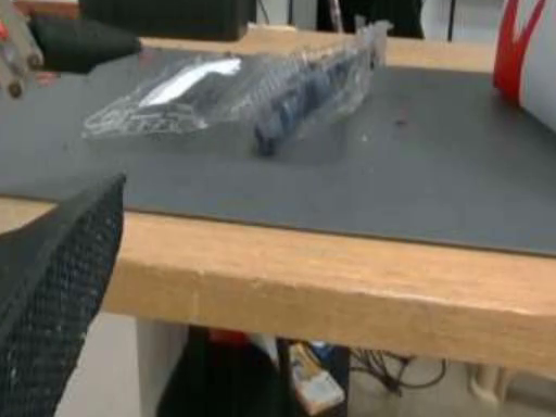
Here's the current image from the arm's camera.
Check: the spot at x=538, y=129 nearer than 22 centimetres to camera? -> no
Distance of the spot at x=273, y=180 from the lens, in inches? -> about 12.6 inches
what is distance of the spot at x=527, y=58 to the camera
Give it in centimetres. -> about 44.0 centimetres
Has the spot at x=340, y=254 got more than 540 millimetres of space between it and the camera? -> no
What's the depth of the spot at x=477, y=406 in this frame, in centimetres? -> about 136.6 centimetres
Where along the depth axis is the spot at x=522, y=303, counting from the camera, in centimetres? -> about 22.1 centimetres
